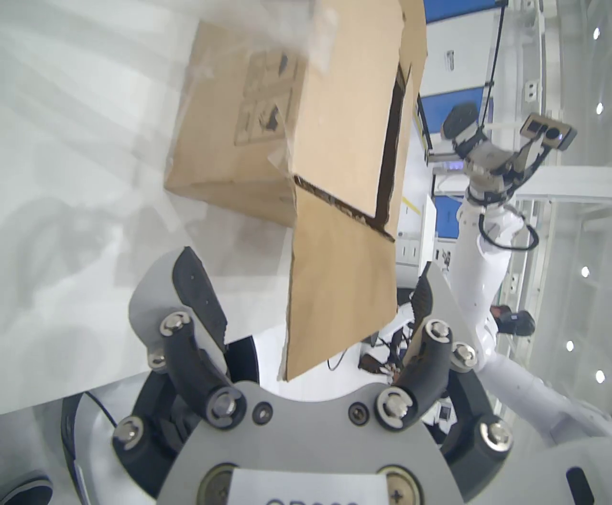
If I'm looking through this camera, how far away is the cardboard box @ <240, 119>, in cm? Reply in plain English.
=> Measured from the camera, the cardboard box @ <240, 119> is 17.0 centimetres away.
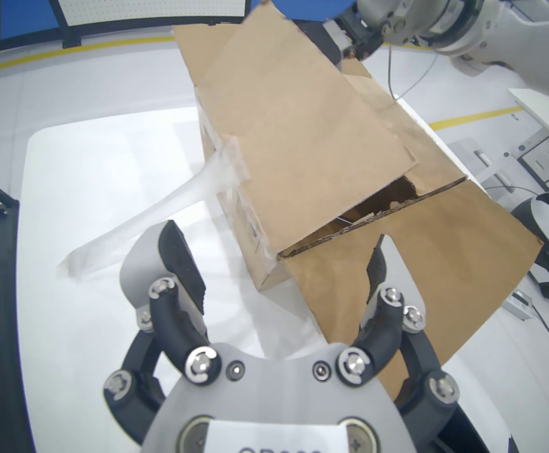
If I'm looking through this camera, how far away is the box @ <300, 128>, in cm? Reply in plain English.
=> Measured from the camera, the box @ <300, 128> is 17.2 centimetres away.
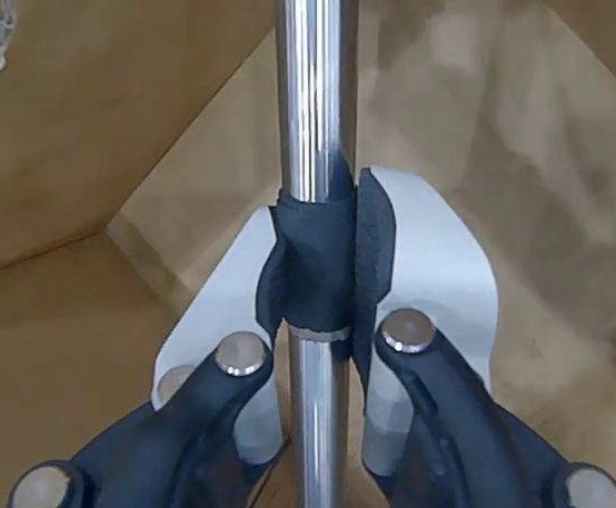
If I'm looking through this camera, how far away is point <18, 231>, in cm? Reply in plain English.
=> Measured from the camera, point <18, 231> is 20.8 centimetres away.
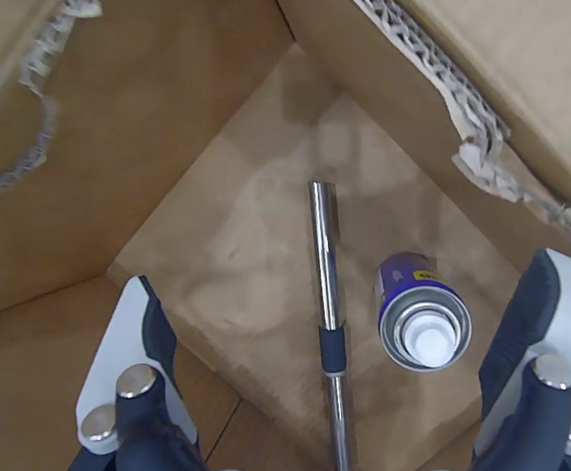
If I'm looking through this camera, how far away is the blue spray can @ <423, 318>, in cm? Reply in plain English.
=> Measured from the camera, the blue spray can @ <423, 318> is 16.3 centimetres away.
